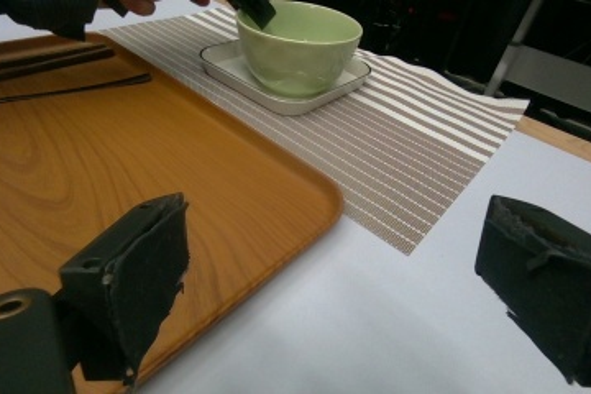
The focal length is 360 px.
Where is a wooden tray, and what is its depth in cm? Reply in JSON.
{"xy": [58, 160], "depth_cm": 25.2}
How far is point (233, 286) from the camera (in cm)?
19.3
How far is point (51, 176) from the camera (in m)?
0.24
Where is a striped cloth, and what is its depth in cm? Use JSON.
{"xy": [403, 140], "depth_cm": 33.0}
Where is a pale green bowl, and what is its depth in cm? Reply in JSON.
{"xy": [297, 53], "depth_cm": 30.9}
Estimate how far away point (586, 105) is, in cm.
137.7
